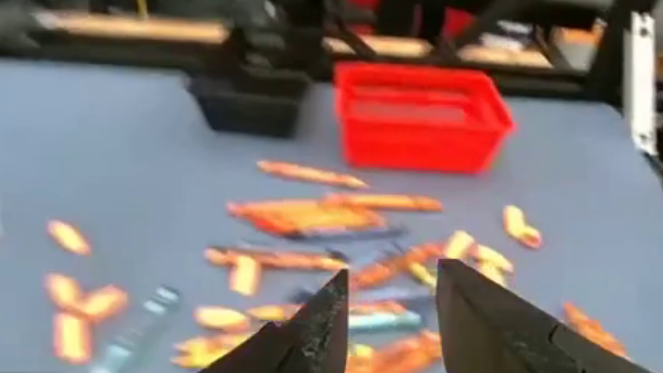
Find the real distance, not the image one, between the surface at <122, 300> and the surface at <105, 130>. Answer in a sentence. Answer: They're about 22.5 cm apart.
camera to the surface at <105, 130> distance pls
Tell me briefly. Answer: 47.6 cm from the camera.
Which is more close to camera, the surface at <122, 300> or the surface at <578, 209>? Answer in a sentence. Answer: Pretty sure it's the surface at <122, 300>.
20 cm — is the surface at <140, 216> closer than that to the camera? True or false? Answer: false
